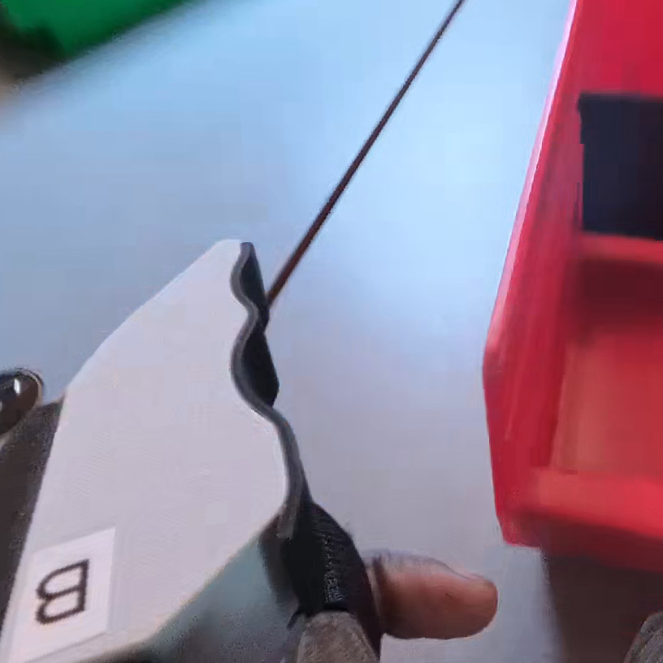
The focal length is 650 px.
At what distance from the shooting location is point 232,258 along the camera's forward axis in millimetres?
128

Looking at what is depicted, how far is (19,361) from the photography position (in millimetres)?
318

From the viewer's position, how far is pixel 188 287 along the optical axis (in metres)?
0.124

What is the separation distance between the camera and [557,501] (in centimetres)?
17.0

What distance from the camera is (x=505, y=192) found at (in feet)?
1.046

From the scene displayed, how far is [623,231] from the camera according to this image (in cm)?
27.0

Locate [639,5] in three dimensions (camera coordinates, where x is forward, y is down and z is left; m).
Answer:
(0.301, -0.171, -0.160)

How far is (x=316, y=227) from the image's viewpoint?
33.4 cm

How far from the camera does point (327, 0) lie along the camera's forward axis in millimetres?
474

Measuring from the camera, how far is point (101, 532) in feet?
0.273
